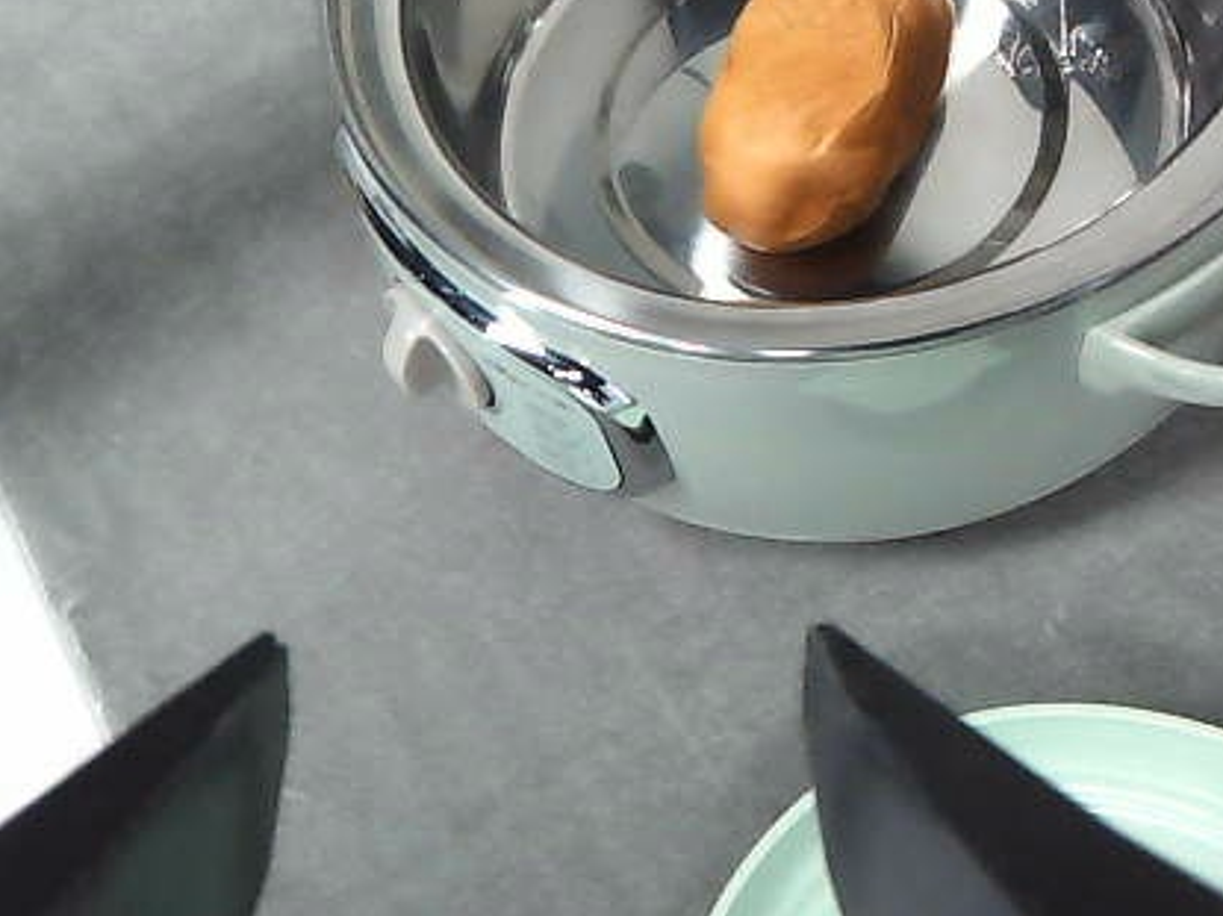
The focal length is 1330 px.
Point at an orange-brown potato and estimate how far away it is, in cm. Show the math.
Pixel: (820, 110)
Edges: (730, 57), (930, 127)
Apparent span = √((930 - 730)² + (127 - 57)²) = 212 px
Physical span ≈ 5.5 cm
Depth = focal length × physical span / apparent span = 1330 × 5.5 / 212 = 34.5 cm
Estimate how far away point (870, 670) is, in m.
0.12
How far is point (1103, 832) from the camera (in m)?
0.09
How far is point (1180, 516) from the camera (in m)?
0.36
